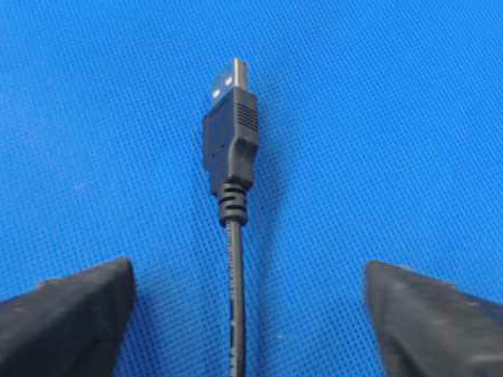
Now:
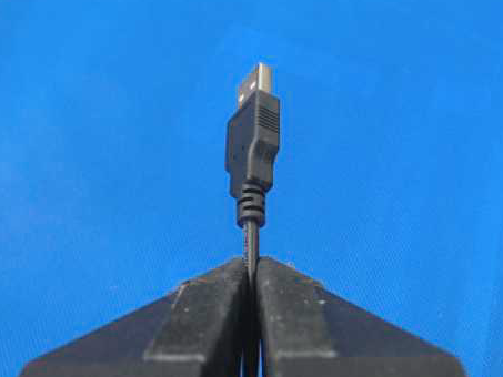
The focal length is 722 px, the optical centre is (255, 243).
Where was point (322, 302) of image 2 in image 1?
on the gripper
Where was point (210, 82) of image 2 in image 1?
out of view
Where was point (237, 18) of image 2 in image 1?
out of view
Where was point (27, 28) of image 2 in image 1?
out of view
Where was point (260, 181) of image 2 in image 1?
moved
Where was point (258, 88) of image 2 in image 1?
moved
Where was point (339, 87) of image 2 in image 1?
out of view
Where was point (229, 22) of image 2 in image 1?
out of view
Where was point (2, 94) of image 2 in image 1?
out of view
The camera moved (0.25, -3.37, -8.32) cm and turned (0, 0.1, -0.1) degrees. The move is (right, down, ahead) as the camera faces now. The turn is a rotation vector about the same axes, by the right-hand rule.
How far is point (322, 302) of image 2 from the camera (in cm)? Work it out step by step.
Match in image 1: it moves with the camera, so can't triangulate
Depth ≈ 11.9 cm
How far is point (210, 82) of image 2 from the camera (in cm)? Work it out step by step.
Match in image 1: out of view, so can't triangulate
Depth ≈ 31.7 cm
